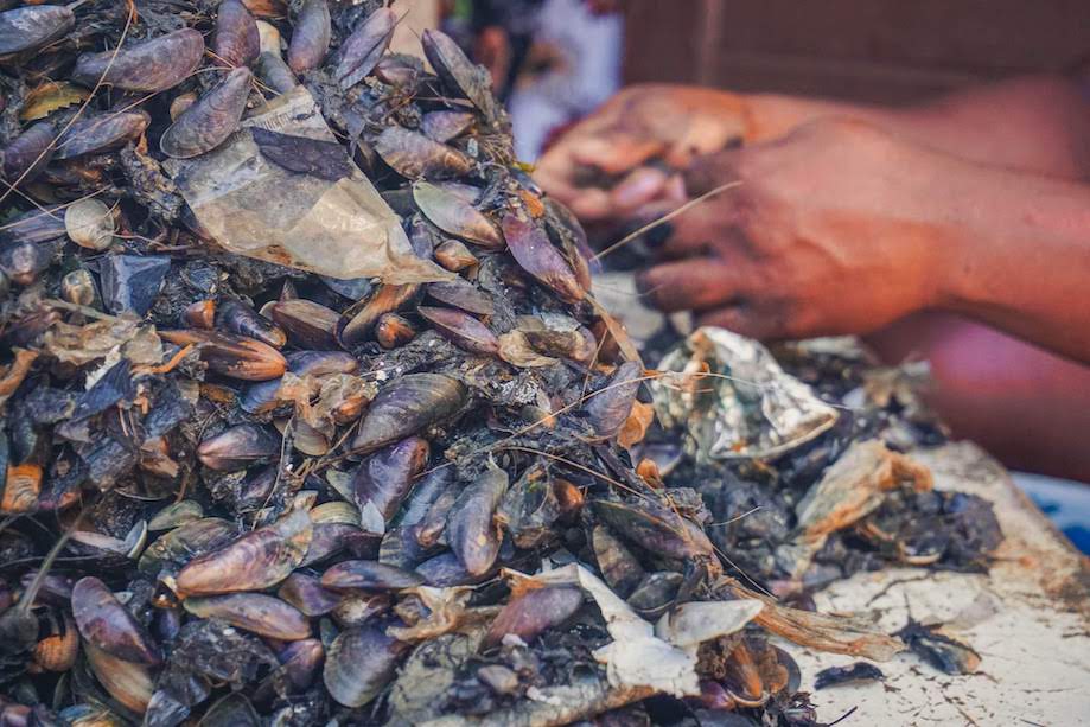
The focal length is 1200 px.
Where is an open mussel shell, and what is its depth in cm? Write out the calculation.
Pixel: (250, 559)
Endpoints: (178, 591), (312, 531)
Span in pixels = sqrt((312 - 178)^2 + (591 - 531)^2) = 147 px
Real span ≈ 5.4 cm
Distance from the camera = focal length * real span / span in pixels = 1200 * 5.4 / 147 = 44.1 cm
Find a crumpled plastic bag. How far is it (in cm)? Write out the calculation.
Pixel: (297, 204)
Endpoints: (171, 159), (448, 278)
Span in pixels = sqrt((448 - 171)^2 + (278 - 159)^2) = 301 px
Real span ≈ 12.0 cm
Distance from the camera = focal length * real span / span in pixels = 1200 * 12.0 / 301 = 47.8 cm
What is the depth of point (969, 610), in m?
0.571
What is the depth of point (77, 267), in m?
0.464
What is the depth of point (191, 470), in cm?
46.6
